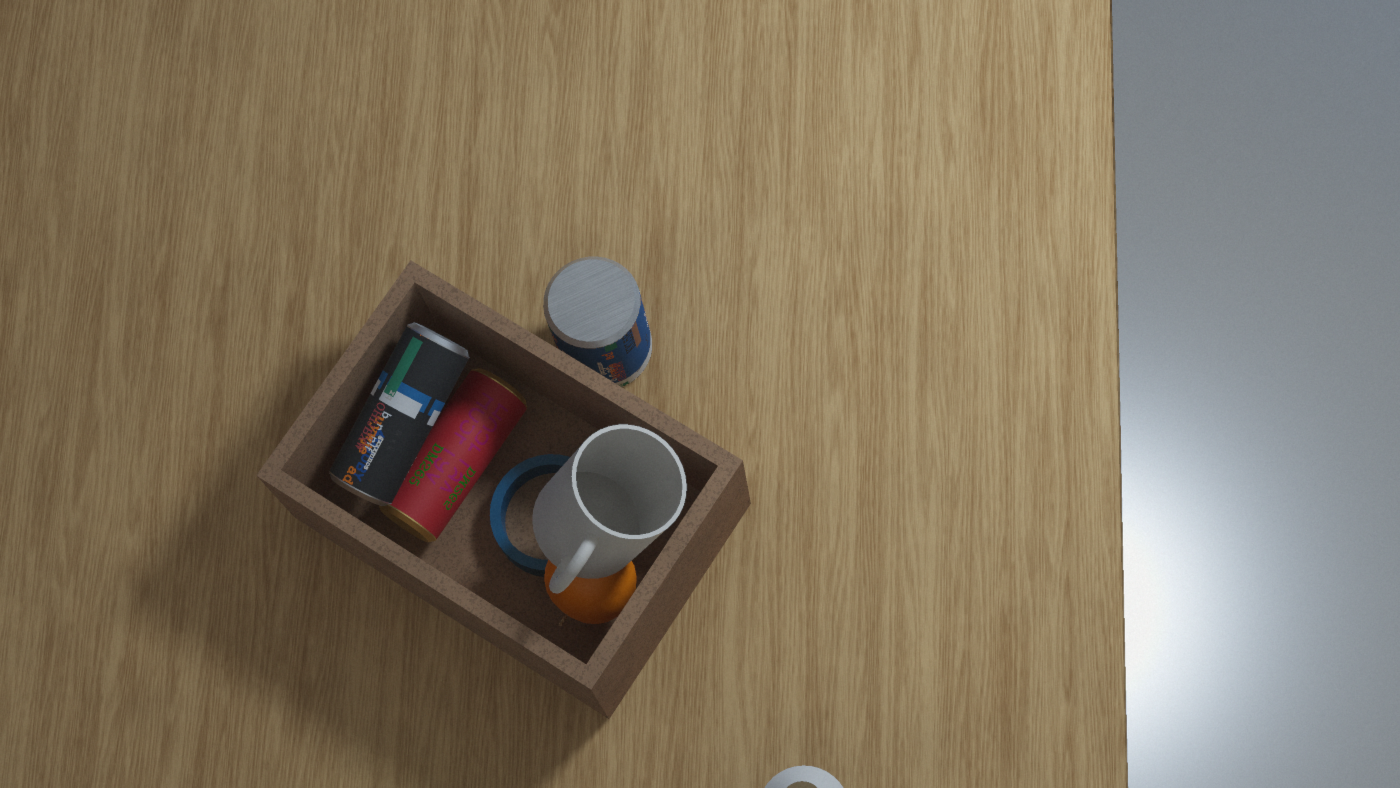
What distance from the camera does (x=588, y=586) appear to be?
1720mm

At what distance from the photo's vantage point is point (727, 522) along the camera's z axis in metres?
1.776

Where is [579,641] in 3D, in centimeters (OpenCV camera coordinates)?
(-9.2, 19.0, 179.1)

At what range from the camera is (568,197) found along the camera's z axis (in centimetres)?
190.9

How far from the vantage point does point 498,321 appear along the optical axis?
5.746 feet

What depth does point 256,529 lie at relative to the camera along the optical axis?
6.037 feet

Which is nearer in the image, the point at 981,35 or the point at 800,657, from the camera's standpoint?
the point at 800,657

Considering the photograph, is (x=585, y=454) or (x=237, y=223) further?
(x=237, y=223)

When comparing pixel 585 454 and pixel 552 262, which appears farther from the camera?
pixel 552 262

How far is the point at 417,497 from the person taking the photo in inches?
70.10

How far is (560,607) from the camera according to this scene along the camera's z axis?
1.741m

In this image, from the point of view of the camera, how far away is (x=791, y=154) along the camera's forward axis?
6.258 feet

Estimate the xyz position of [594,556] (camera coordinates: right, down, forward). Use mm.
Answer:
(-75, 116, 1668)

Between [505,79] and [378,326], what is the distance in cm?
29.5

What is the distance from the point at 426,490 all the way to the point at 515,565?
0.094 metres

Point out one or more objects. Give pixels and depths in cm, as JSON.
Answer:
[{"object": "mug", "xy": [616, 494], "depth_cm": 174.2}]

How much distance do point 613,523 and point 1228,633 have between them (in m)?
0.900

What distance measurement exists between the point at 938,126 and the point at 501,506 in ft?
1.555
